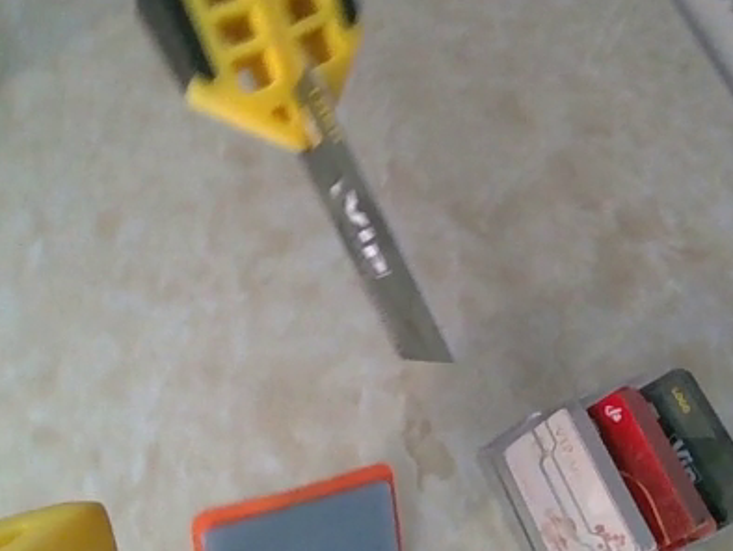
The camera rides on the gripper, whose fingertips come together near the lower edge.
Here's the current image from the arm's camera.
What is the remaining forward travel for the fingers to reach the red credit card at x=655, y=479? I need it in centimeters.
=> 24.7 cm
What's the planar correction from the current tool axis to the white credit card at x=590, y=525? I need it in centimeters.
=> 8.5 cm right; 23.7 cm down
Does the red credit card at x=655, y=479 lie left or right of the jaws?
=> right
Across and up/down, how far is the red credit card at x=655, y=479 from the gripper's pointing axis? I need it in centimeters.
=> 12.2 cm right; 21.4 cm down
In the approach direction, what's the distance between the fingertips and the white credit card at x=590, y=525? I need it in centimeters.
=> 23.6 cm
